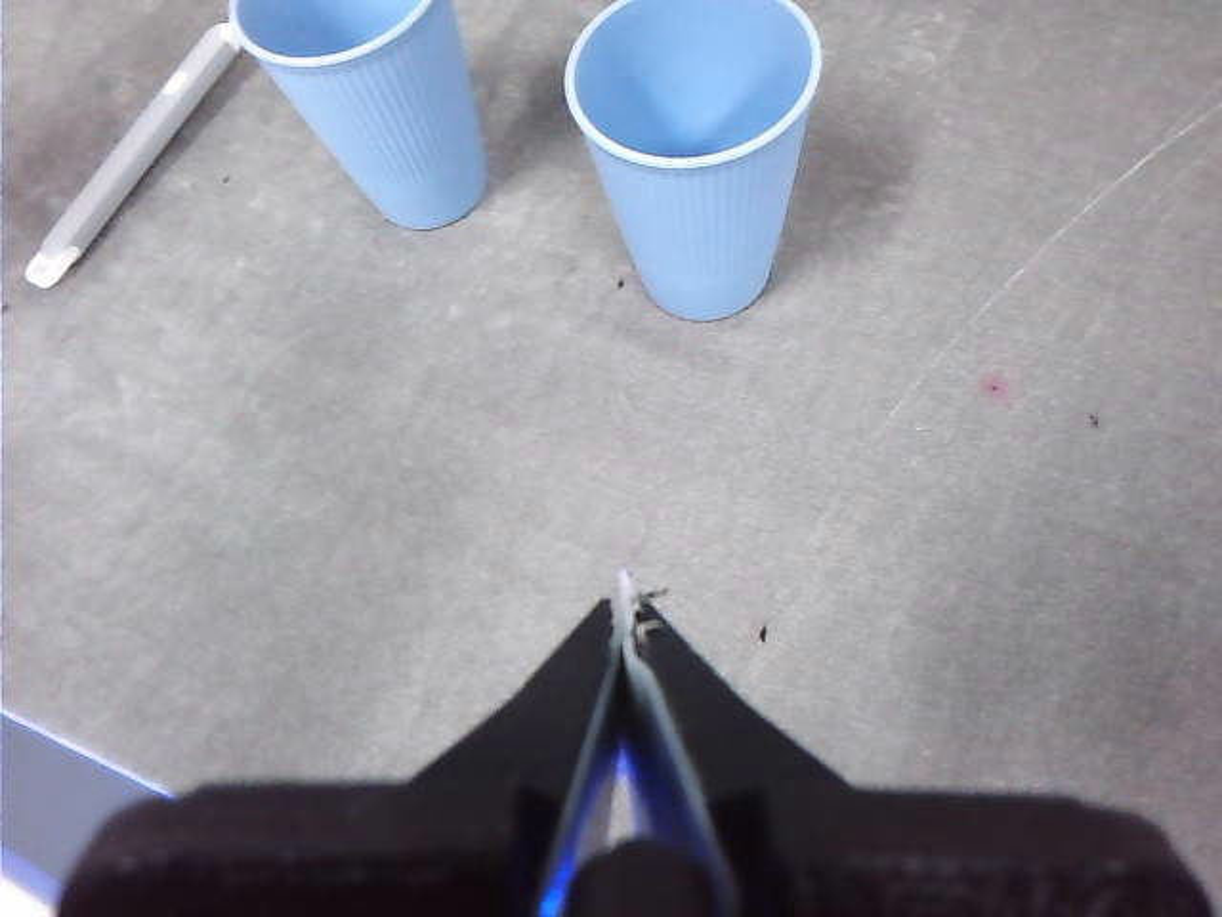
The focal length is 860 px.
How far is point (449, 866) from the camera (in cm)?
5.3
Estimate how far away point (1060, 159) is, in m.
0.375
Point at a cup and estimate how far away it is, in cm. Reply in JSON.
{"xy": [690, 94], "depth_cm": 32.3}
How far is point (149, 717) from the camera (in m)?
0.326
